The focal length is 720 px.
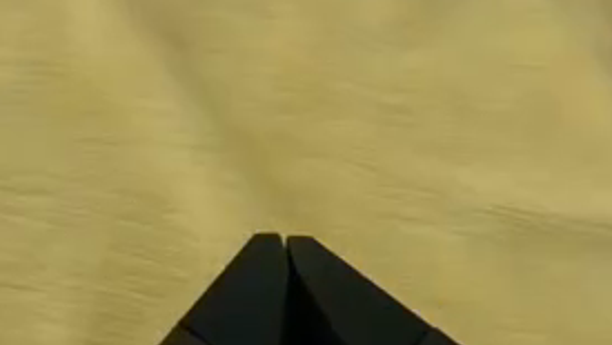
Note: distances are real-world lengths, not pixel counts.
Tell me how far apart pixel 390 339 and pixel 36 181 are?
0.508 ft

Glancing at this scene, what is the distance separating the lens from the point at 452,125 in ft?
0.81

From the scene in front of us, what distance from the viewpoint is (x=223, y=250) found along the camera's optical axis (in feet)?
0.66

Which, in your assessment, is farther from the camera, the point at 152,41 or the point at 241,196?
the point at 152,41

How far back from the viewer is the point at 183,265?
0.641 feet

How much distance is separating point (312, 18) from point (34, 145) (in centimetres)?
11.1

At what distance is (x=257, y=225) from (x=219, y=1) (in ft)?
0.31

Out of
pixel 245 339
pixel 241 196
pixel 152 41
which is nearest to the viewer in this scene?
pixel 245 339

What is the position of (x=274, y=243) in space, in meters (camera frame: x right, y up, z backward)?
(-0.005, -0.010, -0.101)

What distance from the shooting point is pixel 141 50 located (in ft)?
0.78

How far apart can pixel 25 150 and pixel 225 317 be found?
0.15 metres

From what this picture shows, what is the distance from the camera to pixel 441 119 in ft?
0.81

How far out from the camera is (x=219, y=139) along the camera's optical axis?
223 mm

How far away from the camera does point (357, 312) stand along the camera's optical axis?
0.08m

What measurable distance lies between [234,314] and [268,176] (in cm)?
14.3

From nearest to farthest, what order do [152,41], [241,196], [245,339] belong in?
[245,339]
[241,196]
[152,41]

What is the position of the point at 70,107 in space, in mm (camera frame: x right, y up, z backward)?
(-74, 20, -218)

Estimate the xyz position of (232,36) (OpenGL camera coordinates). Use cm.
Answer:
(-2.6, 4.8, -25.0)

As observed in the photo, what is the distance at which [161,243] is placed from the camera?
19.8cm

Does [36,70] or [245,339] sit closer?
[245,339]

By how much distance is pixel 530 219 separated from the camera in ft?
0.75

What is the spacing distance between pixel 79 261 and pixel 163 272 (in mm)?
23
